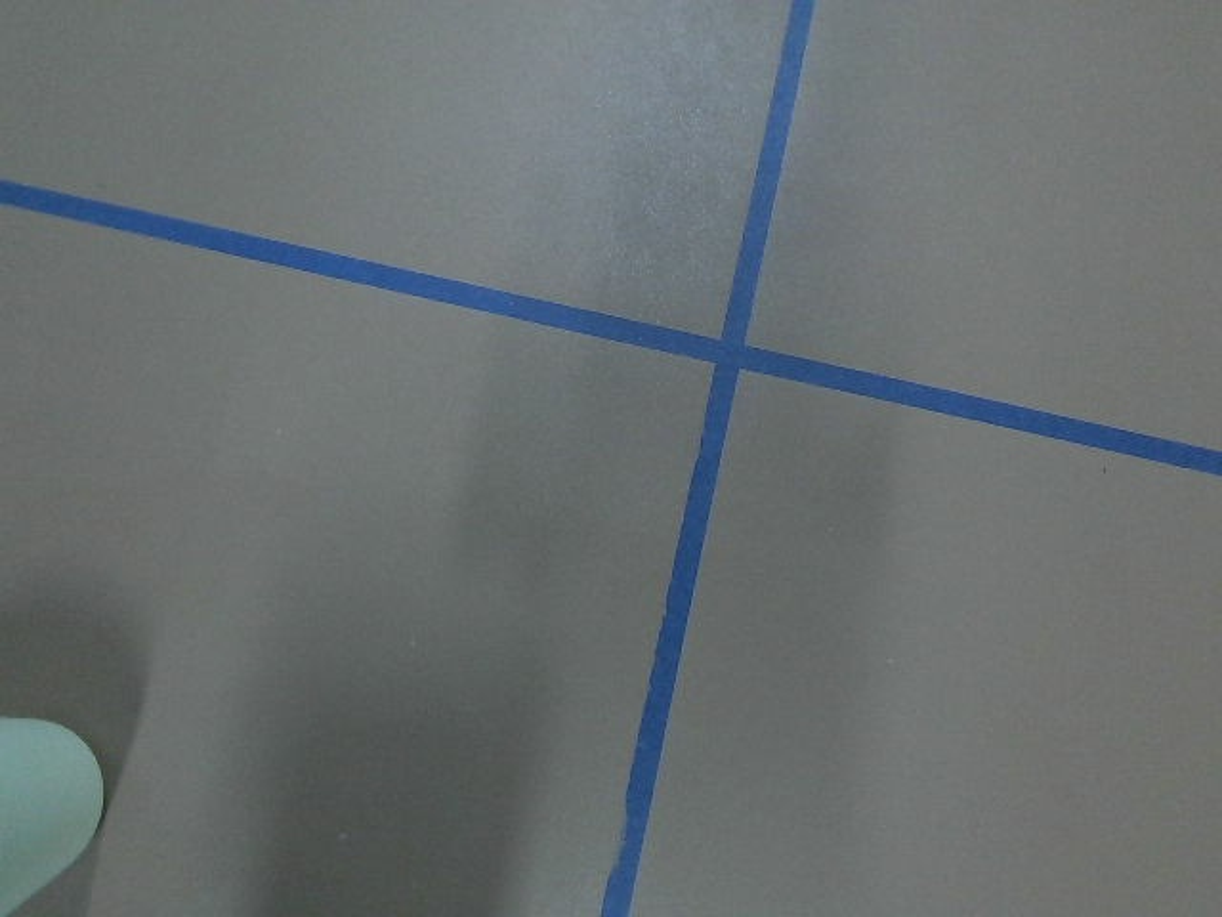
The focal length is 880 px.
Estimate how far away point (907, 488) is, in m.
0.36
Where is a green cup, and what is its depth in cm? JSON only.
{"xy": [48, 768], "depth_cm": 29.3}
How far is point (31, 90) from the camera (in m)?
0.37
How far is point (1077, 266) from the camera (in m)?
0.38
